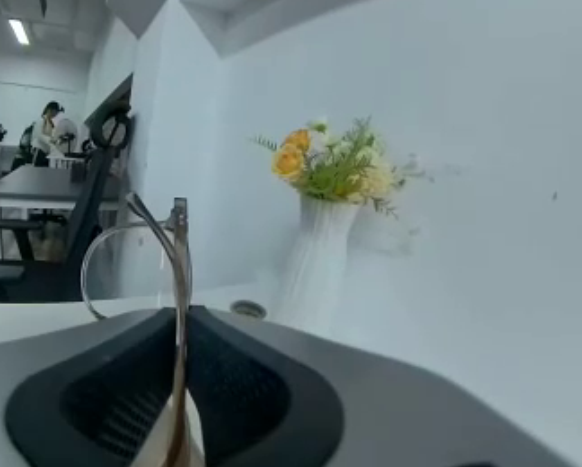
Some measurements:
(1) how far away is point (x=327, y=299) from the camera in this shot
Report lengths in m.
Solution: 0.382 metres or so.
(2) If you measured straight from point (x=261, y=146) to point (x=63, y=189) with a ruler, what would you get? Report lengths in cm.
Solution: roughly 115.4 centimetres
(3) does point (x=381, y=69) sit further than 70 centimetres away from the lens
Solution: No
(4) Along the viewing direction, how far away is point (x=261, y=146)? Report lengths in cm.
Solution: About 61.0 centimetres from the camera.
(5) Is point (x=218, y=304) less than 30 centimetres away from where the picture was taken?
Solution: No
